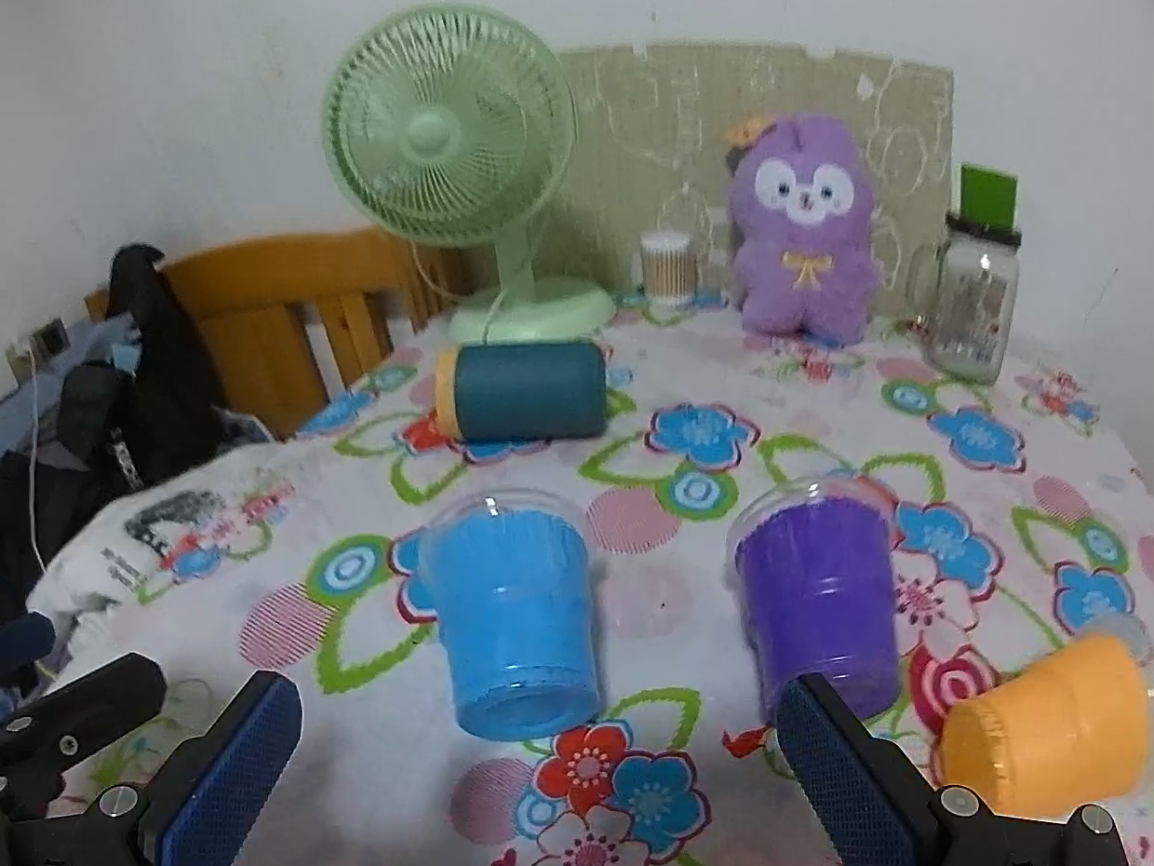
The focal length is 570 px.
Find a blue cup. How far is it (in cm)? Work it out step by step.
Pixel: (503, 563)
Edge pixels: (438, 628), (592, 602)
Size in pixels = √((592 - 438)² + (628 - 602)²) = 156 px
Real size ≈ 6.0 cm
Depth = focal length × real size / size in pixels = 570 × 6.0 / 156 = 21.9 cm
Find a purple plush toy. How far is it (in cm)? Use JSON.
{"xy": [798, 193], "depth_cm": 41.0}
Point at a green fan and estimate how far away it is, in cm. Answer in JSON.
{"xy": [447, 117], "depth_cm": 35.5}
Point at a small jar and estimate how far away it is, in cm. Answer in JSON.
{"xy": [969, 319], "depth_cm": 35.7}
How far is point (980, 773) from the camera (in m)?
0.14
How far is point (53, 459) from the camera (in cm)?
80.3
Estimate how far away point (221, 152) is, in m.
0.65
